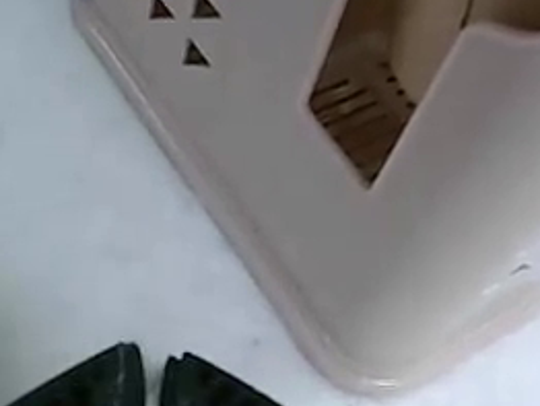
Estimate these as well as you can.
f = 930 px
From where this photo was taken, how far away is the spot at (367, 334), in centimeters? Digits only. 20.3
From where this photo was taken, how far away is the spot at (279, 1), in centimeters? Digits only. 17.5
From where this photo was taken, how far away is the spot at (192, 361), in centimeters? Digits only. 13.3
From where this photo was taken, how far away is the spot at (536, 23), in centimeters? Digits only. 12.9
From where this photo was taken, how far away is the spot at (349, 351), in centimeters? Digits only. 21.2
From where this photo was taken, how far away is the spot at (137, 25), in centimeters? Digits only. 23.6
